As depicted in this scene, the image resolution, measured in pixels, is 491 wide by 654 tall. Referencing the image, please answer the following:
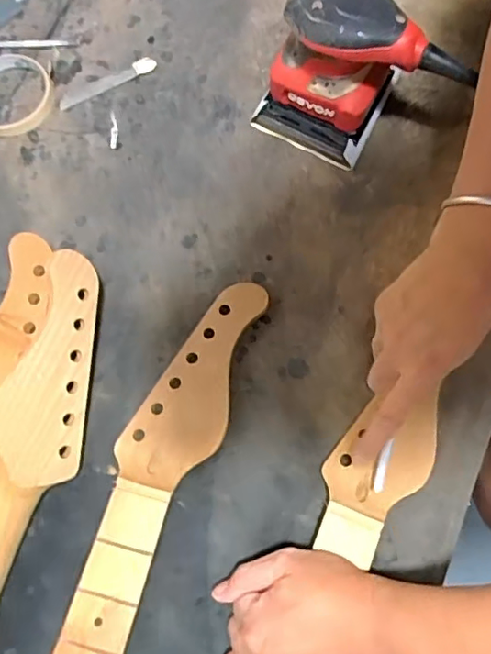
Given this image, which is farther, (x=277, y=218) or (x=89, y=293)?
(x=277, y=218)

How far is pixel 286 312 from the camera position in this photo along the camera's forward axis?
493 mm

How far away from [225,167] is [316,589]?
362 millimetres

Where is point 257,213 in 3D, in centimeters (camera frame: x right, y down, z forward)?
(1.2, -10.7, 51.3)

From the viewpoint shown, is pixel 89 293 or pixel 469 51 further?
pixel 469 51

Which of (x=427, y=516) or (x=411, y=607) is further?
(x=427, y=516)

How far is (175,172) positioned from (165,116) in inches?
2.38

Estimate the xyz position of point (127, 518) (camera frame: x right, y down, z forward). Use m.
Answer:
(-0.086, 0.140, 0.441)

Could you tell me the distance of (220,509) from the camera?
46.2cm

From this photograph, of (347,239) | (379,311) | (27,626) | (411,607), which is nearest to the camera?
(411,607)

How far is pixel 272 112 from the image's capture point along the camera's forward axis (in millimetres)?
519

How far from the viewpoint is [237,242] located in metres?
0.510

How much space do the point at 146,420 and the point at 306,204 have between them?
236 millimetres

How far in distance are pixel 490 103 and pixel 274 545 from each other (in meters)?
0.363

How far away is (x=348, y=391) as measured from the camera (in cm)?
48.1

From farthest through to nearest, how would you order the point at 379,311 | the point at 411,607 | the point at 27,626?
the point at 27,626 → the point at 379,311 → the point at 411,607

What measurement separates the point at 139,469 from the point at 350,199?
0.296 metres

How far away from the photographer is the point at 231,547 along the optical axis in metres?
0.457

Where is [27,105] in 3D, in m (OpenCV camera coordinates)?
(-0.206, -0.214, 0.542)

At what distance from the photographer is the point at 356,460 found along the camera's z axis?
43.5 centimetres

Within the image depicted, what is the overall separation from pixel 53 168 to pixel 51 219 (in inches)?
2.02

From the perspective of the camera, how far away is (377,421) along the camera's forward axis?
41.1 cm

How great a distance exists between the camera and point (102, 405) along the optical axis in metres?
0.484
